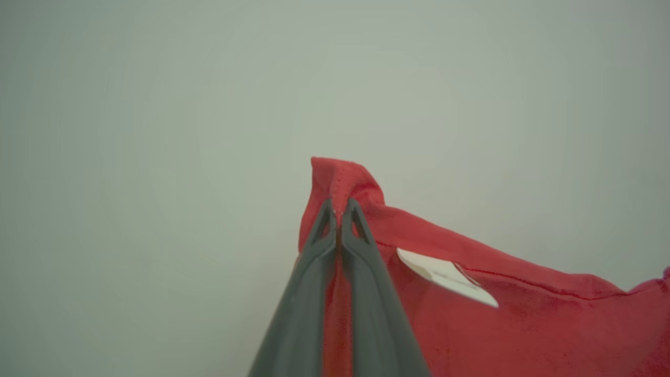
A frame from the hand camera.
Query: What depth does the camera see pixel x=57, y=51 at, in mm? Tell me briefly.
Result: Seen from the camera, pixel x=57, y=51 lies at a depth of 273 mm.
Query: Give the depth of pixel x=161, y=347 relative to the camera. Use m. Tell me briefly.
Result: From the lens, pixel x=161, y=347 is about 0.257 m away.
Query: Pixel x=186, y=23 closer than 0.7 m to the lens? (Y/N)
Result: Y
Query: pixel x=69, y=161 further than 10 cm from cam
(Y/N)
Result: Y
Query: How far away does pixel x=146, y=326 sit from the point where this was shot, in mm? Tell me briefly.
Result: In this image, the depth of pixel x=146, y=326 is roughly 254 mm.
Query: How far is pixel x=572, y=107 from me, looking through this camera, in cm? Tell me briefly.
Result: The estimated depth of pixel x=572, y=107 from the camera is 42.1 cm.
